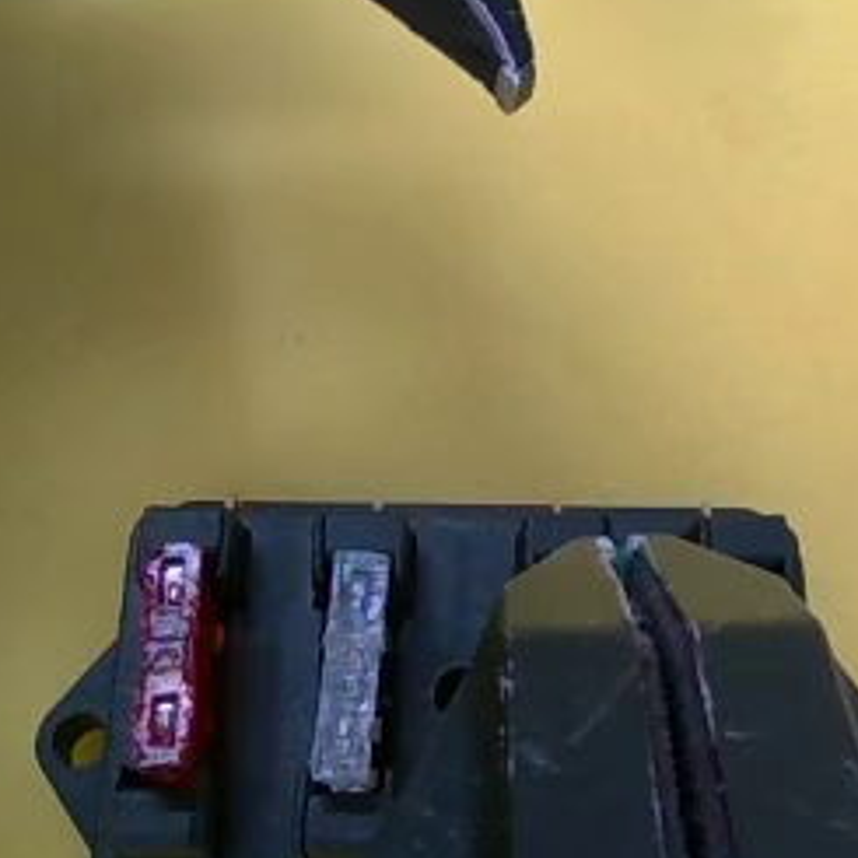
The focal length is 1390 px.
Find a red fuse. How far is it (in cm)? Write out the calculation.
Location: (173, 709)
Endpoints: (168, 786), (185, 545)
Size in pixels = sqrt((185 - 168)**2 + (786 - 545)**2) = 242 px
True size ~ 2.1 cm
Distance from the camera = focal length * true size / size in pixels = 1390 * 2.1 / 242 = 12.1 cm
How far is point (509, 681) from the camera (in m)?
0.073
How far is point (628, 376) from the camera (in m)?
0.158
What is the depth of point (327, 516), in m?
0.130
